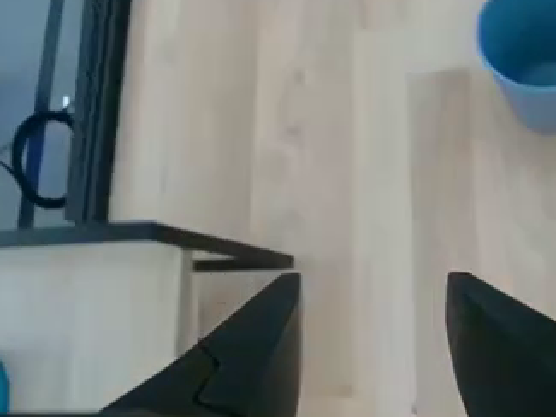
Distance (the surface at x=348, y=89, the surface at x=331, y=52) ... 4.2 cm
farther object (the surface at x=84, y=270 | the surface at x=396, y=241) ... The surface at x=396, y=241
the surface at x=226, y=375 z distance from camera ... 6.7 cm
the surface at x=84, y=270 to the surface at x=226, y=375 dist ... 31.1 cm
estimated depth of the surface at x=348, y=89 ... 46.5 cm
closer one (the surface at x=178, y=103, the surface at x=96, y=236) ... The surface at x=96, y=236
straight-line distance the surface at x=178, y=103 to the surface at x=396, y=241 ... 25.9 cm
